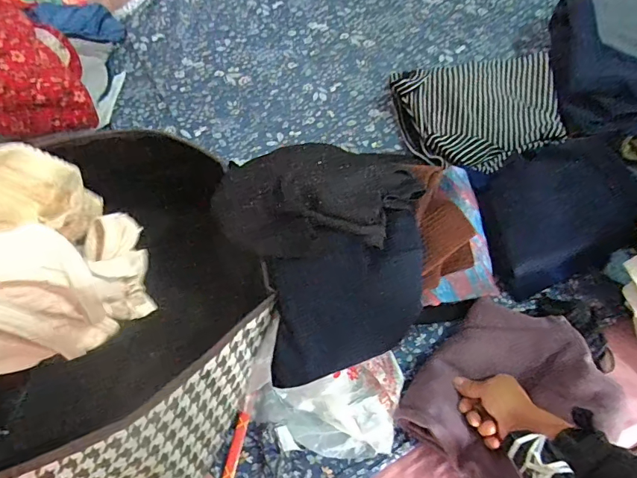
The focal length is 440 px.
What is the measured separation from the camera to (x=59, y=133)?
0.763 metres

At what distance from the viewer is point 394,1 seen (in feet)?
3.472

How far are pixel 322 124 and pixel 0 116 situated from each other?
50.5 cm

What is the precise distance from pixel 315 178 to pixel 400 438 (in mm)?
353

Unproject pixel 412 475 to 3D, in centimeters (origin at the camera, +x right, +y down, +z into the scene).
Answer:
(11.7, 29.5, 51.6)

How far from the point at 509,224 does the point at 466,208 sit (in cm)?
8.5

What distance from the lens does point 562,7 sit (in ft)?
2.746

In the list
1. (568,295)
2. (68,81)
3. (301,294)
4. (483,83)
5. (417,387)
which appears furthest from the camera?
(483,83)

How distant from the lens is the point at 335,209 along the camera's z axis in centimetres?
49.6

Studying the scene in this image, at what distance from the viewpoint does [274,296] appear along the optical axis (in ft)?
1.588

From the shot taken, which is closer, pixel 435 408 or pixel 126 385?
pixel 435 408

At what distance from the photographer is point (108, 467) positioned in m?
0.418

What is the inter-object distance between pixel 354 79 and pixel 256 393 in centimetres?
66.1

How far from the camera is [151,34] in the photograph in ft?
3.296

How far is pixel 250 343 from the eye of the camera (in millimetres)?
486

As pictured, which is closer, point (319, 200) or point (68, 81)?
point (319, 200)

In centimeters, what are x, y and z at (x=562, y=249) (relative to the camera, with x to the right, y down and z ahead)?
(37.3, 1.6, 63.8)

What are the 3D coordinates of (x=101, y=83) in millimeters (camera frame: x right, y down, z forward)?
(-426, -305, 926)

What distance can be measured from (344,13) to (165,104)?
466 mm

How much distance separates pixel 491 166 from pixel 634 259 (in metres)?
0.292

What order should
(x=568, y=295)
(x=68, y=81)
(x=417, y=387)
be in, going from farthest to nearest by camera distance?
1. (x=68, y=81)
2. (x=568, y=295)
3. (x=417, y=387)

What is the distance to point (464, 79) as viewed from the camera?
2.966 feet

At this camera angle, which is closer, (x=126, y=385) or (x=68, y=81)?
(x=126, y=385)
